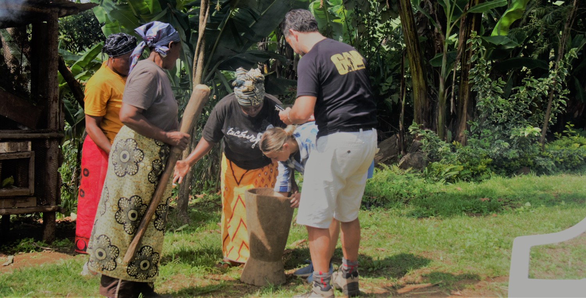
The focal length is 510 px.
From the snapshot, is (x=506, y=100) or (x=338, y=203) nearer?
(x=338, y=203)

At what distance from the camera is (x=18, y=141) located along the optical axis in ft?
17.3

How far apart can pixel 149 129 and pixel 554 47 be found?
26.9ft

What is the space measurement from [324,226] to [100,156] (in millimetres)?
2265

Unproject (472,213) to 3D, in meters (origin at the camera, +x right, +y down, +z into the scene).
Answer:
(2.24, 0.81, 6.33)

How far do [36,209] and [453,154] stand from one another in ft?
20.0

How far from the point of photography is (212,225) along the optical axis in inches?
241

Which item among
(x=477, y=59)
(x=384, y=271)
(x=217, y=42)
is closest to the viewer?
(x=384, y=271)

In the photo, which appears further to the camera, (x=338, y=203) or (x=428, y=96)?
(x=428, y=96)

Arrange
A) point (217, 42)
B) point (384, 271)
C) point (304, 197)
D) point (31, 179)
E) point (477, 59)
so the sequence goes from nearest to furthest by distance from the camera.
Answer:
point (304, 197), point (384, 271), point (31, 179), point (217, 42), point (477, 59)

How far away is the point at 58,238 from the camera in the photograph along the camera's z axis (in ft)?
19.1

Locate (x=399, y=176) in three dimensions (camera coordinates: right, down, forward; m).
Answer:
(1.72, 0.44, 8.17)

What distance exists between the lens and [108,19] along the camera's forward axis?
8.37 meters

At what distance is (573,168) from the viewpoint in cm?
855

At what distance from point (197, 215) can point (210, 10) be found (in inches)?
115

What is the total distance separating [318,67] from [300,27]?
361 millimetres

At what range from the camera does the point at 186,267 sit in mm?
4531

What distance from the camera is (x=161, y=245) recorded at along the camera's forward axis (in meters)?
3.52

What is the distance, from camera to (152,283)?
3.62m

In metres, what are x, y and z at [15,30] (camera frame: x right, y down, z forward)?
(-2.99, -1.28, 5.48)

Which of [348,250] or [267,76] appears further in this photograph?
[267,76]

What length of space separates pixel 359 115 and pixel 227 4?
411 cm

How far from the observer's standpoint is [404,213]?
6.54m
